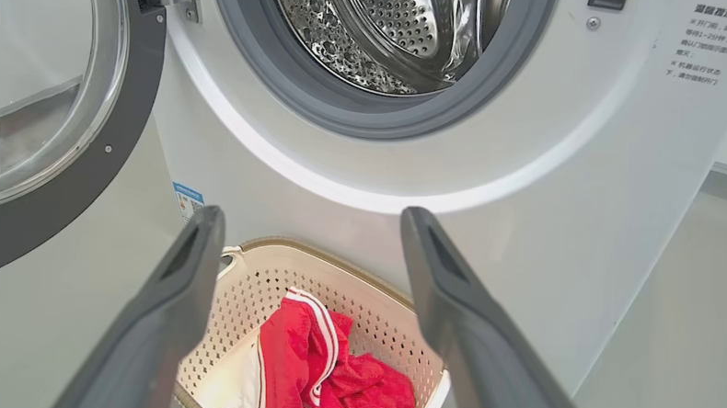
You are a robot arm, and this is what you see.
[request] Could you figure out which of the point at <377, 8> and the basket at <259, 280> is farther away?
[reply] point at <377, 8>
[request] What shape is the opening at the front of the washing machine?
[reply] Round
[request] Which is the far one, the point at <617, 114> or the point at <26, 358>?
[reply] point at <26, 358>
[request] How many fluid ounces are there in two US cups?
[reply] 16 fluid ounces
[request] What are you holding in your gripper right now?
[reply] Nothing
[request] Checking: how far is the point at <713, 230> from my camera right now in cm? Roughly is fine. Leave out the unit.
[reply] 84
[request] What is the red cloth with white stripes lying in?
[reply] A cream-coloured basket
